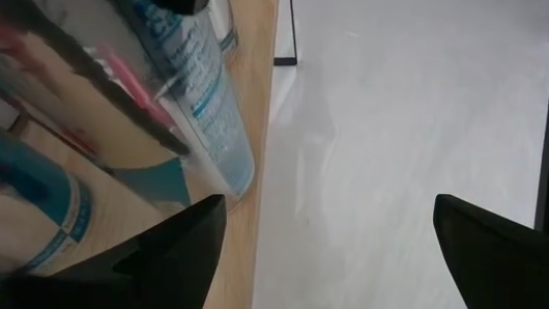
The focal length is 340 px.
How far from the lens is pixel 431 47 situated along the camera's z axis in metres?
0.374

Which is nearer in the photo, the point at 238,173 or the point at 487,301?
the point at 487,301

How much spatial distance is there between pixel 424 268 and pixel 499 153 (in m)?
0.138

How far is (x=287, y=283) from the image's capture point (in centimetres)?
28.0

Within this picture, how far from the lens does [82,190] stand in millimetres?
162

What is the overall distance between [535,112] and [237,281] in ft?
1.144

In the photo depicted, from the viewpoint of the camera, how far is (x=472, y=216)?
8.3 cm

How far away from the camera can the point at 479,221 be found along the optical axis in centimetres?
8.0

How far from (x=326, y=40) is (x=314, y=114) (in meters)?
0.105

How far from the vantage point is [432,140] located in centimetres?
32.2

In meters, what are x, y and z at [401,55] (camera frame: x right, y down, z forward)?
(0.146, -0.113, 0.373)

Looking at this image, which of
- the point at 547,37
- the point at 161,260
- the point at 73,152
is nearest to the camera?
the point at 161,260

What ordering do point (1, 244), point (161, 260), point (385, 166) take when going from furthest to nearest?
point (385, 166) → point (1, 244) → point (161, 260)

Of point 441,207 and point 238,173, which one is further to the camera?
point 238,173

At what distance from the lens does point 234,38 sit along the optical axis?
0.637ft

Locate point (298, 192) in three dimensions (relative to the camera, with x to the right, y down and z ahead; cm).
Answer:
(2.3, 3.5, 31.4)

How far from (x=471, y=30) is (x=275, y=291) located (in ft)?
1.194

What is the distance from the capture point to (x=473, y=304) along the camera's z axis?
8.2cm

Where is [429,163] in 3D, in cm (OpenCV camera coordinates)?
(14.9, 0.8, 31.2)

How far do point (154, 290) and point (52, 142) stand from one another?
156 millimetres

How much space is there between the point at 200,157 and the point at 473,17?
420 mm

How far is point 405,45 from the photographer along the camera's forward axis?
0.379 m

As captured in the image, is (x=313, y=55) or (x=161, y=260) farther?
(x=313, y=55)
